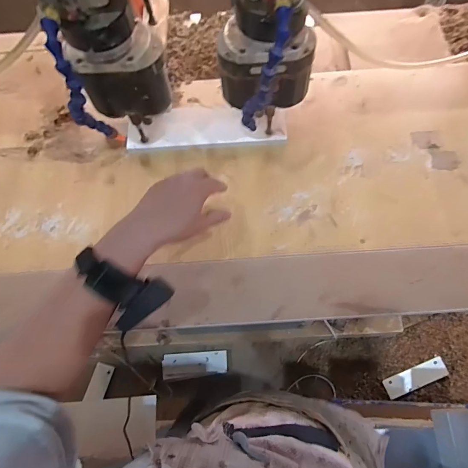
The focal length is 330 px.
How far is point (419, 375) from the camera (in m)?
1.437
